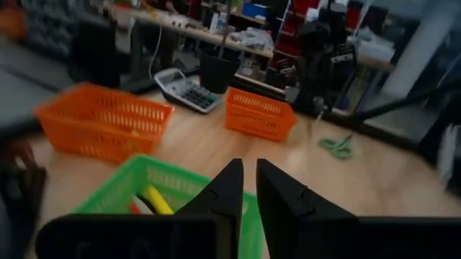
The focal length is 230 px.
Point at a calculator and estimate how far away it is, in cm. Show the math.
Pixel: (183, 91)
Edges: (154, 74), (214, 108)
Span in pixels = √((214 - 154)² + (108 - 74)²) = 69 px
Physical span ≈ 15.3 cm
Depth = focal length × physical span / span in pixels = 230 × 15.3 / 69 = 51.0 cm
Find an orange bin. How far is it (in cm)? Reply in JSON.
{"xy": [119, 134], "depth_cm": 28.4}
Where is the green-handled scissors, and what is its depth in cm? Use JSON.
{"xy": [340, 148], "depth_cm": 54.1}
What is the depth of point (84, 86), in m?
0.360
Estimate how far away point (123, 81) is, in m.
2.568
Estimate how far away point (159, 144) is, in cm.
38.0
